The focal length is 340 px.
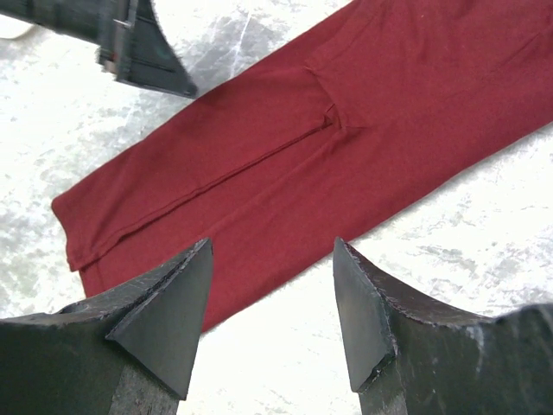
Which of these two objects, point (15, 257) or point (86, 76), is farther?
point (86, 76)

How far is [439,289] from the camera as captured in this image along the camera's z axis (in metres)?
0.294

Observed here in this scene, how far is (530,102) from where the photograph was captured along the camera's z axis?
298 mm

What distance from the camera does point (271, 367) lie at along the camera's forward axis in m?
0.322

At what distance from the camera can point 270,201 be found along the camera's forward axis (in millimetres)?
356

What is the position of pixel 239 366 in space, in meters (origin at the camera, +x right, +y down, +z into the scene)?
(-0.043, 0.157, 0.332)

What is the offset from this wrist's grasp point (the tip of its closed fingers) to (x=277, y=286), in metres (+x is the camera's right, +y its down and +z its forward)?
(0.000, 0.061, 0.184)

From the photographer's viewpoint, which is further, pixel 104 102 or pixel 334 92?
pixel 104 102

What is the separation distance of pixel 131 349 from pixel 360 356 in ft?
0.195

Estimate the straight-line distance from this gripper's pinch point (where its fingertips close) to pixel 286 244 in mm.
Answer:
191

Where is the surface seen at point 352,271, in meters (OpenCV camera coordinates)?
(0.022, 0.021, 0.106)

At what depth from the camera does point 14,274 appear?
1.503 ft

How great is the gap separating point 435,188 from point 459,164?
29 millimetres

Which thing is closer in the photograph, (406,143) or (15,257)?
(406,143)

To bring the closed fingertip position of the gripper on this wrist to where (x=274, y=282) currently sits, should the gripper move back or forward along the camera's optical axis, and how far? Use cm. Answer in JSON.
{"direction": "forward", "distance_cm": 18.6}

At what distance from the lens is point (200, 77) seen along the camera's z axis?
435 millimetres

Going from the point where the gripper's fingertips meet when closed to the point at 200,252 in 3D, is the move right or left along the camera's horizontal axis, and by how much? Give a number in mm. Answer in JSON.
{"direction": "left", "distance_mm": 26}

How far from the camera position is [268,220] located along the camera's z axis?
1.155 ft

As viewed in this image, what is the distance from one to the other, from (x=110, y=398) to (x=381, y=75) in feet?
1.177

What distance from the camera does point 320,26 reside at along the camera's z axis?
0.391m

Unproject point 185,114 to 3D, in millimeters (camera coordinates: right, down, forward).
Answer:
(-122, -114, 423)

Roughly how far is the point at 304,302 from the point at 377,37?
0.945 ft

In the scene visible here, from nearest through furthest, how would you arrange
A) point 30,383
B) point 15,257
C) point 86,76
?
point 30,383 → point 15,257 → point 86,76

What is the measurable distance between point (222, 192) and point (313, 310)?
0.160 metres

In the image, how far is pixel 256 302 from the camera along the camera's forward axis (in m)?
0.342

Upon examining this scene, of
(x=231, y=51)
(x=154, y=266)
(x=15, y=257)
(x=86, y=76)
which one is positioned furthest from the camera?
(x=86, y=76)

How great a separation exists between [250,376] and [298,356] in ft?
0.173
